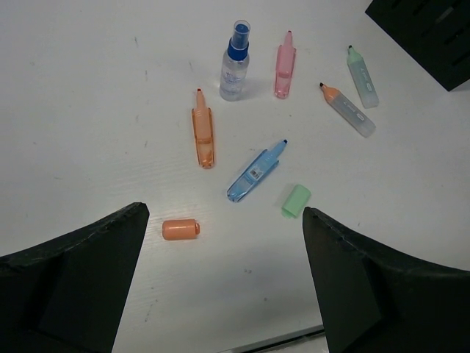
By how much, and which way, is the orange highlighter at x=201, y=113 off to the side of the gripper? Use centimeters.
left: 4.1
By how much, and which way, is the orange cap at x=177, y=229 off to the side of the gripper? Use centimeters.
left: 6.4
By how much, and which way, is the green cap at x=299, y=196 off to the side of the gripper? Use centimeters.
right: 8.9
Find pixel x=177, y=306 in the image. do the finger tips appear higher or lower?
higher
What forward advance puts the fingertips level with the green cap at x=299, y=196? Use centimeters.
14.1
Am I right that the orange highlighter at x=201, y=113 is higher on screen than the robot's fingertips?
yes
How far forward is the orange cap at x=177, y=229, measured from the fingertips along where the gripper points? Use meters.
0.092
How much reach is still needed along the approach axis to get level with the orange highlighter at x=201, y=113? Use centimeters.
23.3
